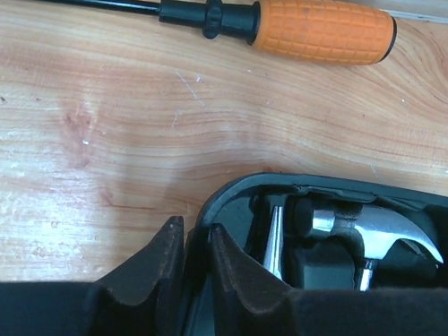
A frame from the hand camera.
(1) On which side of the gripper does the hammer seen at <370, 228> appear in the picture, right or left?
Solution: right
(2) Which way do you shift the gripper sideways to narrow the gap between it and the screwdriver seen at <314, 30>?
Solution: right
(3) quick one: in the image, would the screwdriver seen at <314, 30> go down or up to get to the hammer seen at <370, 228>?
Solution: down
